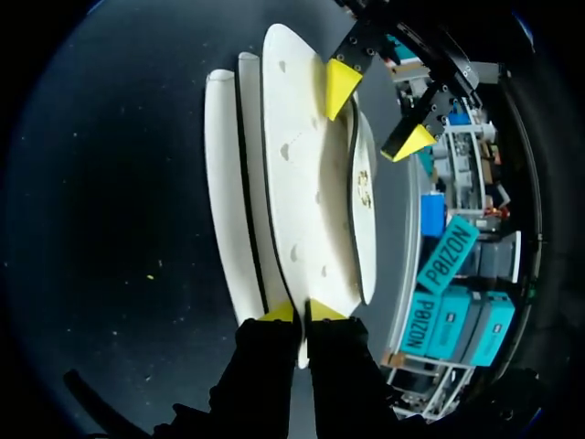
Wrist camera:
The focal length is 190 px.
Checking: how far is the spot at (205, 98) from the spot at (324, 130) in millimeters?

85 mm.

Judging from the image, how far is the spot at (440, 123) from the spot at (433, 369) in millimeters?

3281 mm.

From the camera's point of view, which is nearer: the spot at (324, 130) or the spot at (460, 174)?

The spot at (324, 130).

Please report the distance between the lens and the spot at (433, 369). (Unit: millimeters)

1771 mm.

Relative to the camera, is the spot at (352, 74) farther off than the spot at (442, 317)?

No.

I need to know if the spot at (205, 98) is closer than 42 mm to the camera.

No.

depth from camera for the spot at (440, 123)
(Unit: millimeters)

101 mm.

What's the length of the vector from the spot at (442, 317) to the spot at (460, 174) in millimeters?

2151 mm.

